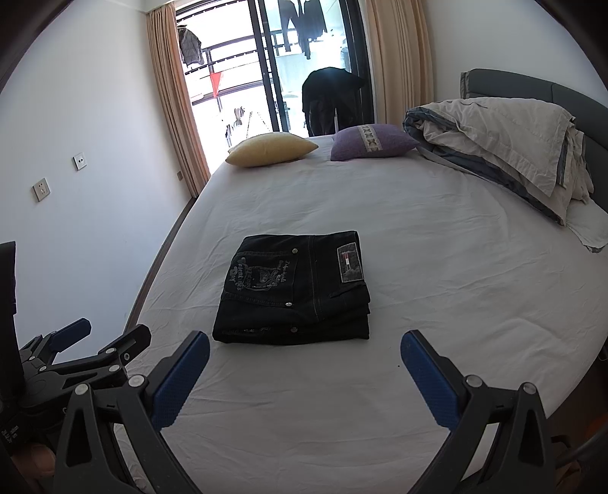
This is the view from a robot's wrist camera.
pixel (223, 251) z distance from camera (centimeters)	53.3
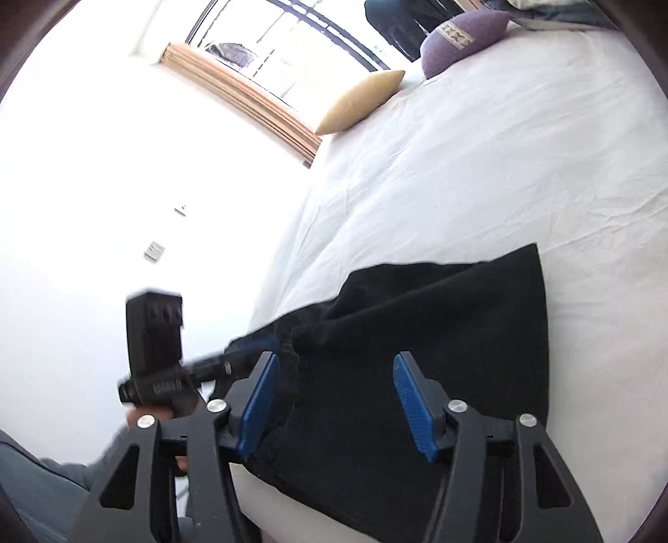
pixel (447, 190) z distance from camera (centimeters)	27.6
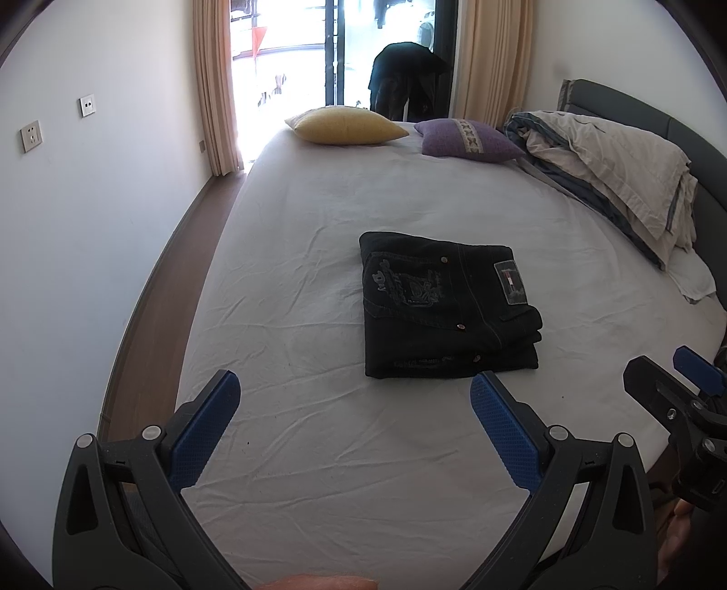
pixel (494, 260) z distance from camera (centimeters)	40.2
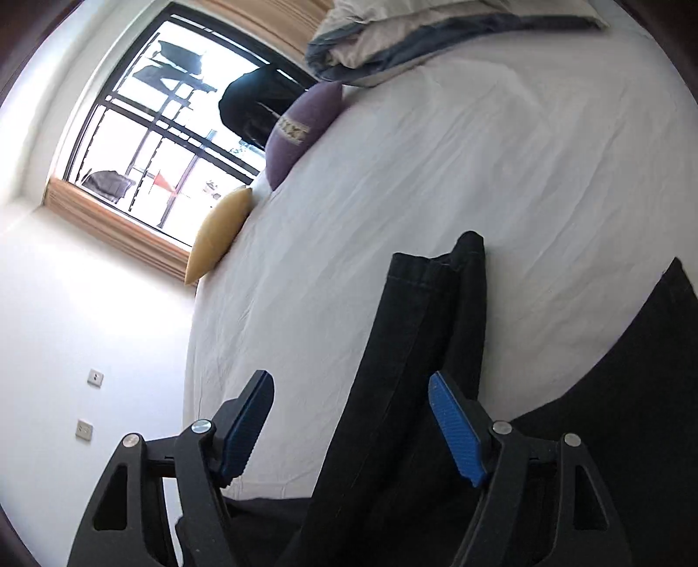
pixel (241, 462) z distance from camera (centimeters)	6.9
